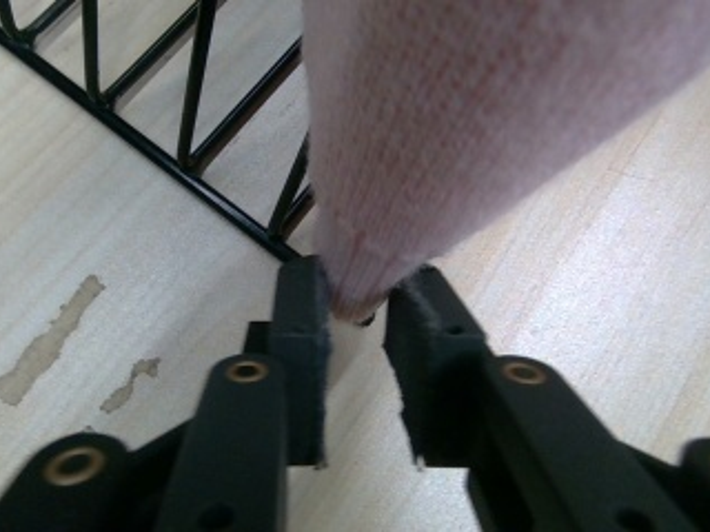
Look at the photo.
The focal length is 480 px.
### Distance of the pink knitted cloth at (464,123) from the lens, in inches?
I'd estimate 2.1 in.

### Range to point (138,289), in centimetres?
About 12.7 cm.

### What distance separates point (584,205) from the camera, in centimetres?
15.0 cm or so.

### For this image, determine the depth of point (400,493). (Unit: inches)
About 5.0 in from the camera.

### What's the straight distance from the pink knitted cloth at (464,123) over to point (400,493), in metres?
My estimate is 0.105 m.

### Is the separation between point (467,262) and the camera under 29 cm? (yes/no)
Yes

